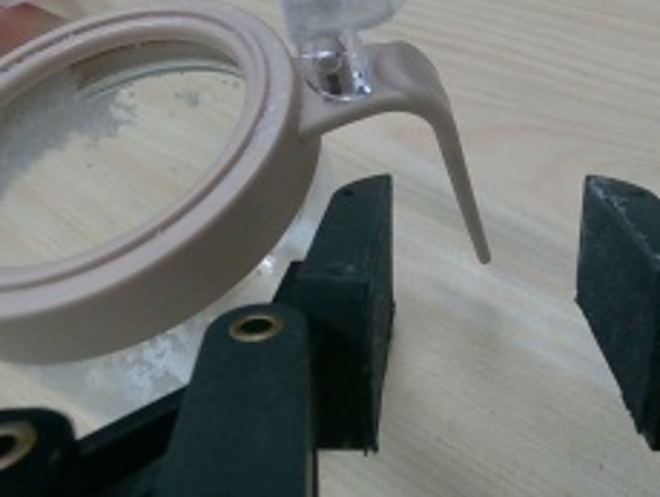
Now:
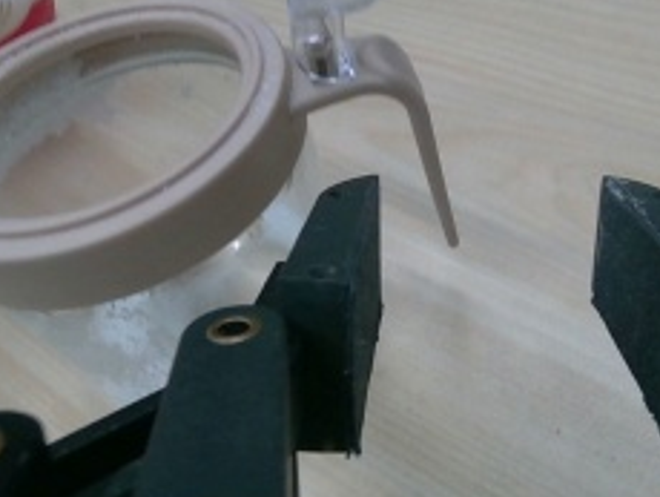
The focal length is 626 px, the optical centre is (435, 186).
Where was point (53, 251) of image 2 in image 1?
[36, 308]
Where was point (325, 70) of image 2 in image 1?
[338, 87]
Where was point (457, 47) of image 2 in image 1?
[487, 33]
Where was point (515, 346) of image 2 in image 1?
[552, 368]
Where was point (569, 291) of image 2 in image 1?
hidden
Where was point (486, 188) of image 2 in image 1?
[519, 190]
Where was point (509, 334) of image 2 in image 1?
[546, 355]
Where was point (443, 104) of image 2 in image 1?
[472, 97]
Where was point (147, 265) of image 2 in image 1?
[143, 318]
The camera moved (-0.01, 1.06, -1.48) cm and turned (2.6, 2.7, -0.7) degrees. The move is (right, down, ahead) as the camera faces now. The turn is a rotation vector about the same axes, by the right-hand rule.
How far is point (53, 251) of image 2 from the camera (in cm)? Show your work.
Same point in image 1: (36, 308)
Lens distortion: small
Without the rotation = (36, 308) rotated by (-2.6, -2.7, 0.7) degrees = (-13, 337)
Disparity in y = 337 - 251 = 86 px
Pixels from centre = 337 - 186 = 151 px
Depth = (focal length × move down - pixels from centre × move ahead) / disparity = (626 × 1.06 - 151 × (-1.48)) / 86 = (663.56 - (-223.48)) / 86 = 887.04 / 86 = 10.3 cm
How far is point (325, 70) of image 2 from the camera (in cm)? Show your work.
Same point in image 1: (338, 87)
Lens distortion: small
Without the rotation = (338, 87) rotated by (-2.6, -2.7, 0.7) degrees = (309, 114)
Disparity in y = 114 - 70 = 44 px
Pixels from centre = 114 - 186 = -72 px
Depth = (focal length × move down - pixels from centre × move ahead) / disparity = (626 × 1.06 - (-72) × (-1.48)) / 44 = (663.56 - 106.56) / 44 = 557 / 44 = 12.7 cm
